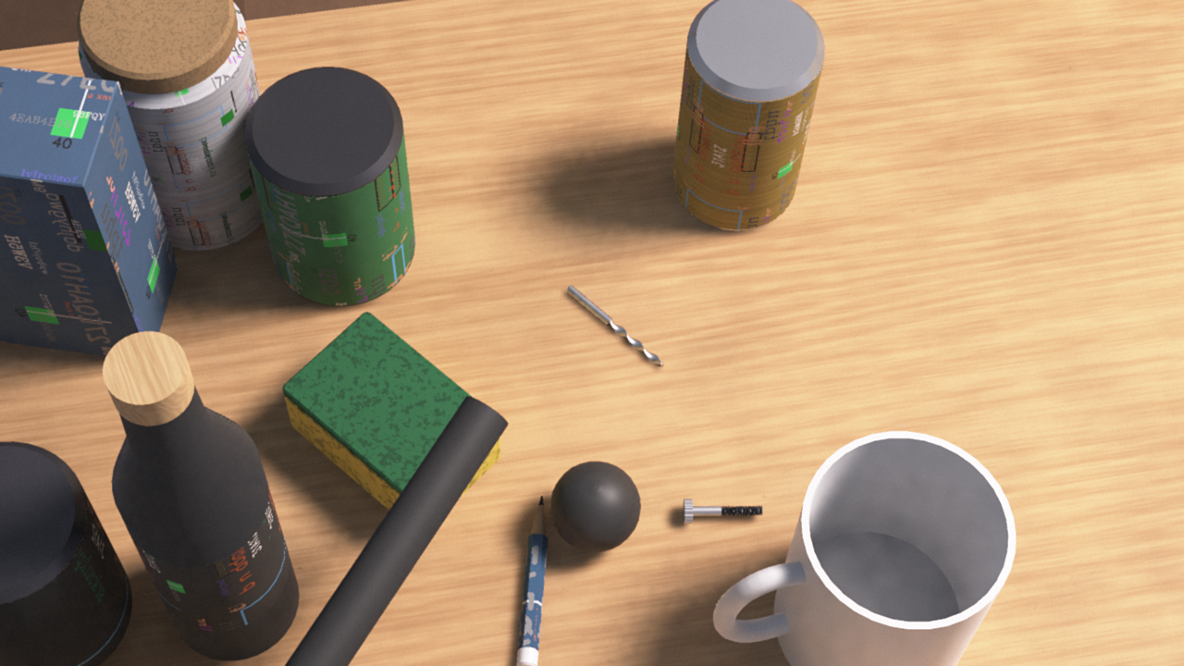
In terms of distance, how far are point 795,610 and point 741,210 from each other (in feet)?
0.754

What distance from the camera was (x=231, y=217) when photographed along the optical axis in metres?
0.949

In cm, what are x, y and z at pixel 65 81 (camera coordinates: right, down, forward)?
(-23.1, -11.0, 82.6)

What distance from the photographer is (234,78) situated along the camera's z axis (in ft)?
2.860

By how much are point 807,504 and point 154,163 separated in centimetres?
35.3

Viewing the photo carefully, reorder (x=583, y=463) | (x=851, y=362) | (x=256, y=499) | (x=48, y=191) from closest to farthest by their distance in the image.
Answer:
(x=256, y=499)
(x=48, y=191)
(x=583, y=463)
(x=851, y=362)

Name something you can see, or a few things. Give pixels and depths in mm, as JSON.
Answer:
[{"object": "mug", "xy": [887, 557], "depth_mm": 894}, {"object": "sponge", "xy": [375, 407], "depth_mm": 885}]

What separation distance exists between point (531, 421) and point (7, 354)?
264 millimetres

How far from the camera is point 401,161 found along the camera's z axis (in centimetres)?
89.0

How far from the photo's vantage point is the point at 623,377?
942mm

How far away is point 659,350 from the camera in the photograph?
95.0cm

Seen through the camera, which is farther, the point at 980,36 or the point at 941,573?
the point at 980,36

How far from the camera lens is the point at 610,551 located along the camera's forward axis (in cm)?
89.6

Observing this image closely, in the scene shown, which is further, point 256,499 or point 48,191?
point 48,191

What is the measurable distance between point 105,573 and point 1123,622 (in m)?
0.468

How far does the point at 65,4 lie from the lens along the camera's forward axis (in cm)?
208.9

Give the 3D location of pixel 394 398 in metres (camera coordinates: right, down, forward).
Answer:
(-0.093, 0.031, 0.887)

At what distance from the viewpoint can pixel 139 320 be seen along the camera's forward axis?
2.983ft
